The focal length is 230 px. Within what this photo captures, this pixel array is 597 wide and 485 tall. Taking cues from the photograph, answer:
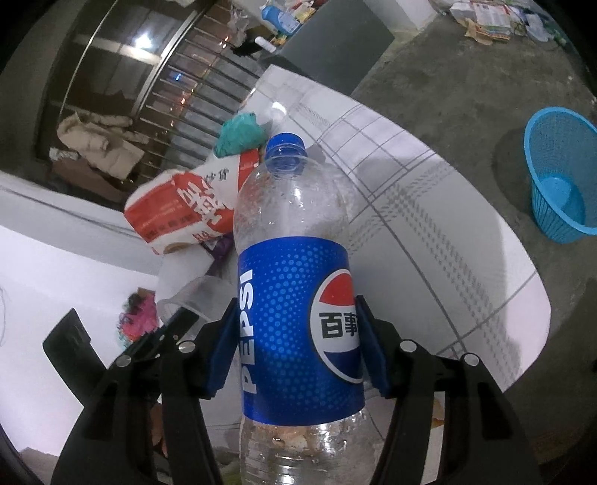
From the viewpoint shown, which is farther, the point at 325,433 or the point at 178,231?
the point at 178,231

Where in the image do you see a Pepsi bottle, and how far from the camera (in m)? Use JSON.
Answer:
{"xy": [299, 299], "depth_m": 0.084}

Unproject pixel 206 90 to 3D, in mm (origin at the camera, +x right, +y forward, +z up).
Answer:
(-904, 1731, 1556)

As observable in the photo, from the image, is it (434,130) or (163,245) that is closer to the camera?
(163,245)

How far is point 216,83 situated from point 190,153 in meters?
0.81

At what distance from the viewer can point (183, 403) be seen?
0.152 feet

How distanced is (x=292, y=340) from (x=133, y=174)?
2472 mm

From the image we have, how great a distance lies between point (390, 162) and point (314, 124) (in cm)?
10.8

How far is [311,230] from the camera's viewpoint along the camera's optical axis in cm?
9.7

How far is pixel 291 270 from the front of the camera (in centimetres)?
8.8

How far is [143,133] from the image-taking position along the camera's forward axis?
167.9cm

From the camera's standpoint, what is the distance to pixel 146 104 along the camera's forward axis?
1.53 metres

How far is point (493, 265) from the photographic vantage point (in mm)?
75

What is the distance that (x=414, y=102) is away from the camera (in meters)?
0.62

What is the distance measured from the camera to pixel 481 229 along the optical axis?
8.3 centimetres

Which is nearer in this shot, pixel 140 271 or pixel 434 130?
pixel 434 130

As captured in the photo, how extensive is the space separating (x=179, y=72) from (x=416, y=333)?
2.50 metres

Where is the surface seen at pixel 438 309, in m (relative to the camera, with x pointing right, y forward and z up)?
(0.067, 0.090, -0.029)
